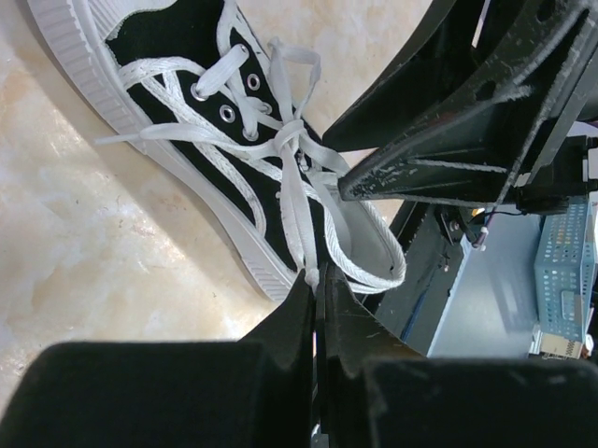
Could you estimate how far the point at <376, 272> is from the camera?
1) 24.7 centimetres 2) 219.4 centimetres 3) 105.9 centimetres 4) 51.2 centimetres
1
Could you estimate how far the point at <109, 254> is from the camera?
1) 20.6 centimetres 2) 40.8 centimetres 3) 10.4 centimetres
1
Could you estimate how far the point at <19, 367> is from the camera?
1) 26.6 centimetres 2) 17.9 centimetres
2
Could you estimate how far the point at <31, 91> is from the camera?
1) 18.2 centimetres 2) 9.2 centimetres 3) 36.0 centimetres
1
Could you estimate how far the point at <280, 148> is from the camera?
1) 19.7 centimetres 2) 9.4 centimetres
1
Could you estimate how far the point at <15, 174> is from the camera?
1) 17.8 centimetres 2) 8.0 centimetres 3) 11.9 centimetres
1
